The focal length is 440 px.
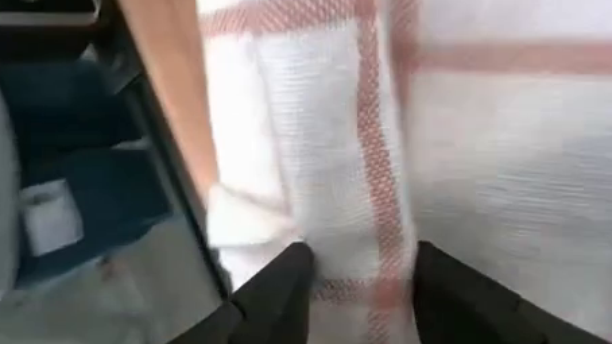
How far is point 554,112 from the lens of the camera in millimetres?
94

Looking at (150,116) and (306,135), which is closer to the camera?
(306,135)

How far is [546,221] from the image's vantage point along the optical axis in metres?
0.10

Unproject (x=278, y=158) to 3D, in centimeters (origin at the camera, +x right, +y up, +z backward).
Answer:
(-0.7, 0.3, -10.5)

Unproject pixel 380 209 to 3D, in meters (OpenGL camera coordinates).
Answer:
(0.017, -0.009, -0.099)

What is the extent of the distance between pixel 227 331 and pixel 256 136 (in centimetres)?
5.6

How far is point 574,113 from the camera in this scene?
0.09 meters

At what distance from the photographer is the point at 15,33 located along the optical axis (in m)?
0.14

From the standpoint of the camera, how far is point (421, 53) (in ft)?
0.35

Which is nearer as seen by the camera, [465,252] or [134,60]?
[465,252]

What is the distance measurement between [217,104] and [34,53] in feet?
0.29

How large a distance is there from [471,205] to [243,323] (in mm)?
67

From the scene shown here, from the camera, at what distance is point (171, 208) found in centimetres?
18.7

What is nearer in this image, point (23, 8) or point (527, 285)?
point (527, 285)

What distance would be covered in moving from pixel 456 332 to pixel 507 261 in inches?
1.53

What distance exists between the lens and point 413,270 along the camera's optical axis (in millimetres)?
98

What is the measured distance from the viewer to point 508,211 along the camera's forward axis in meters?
0.10
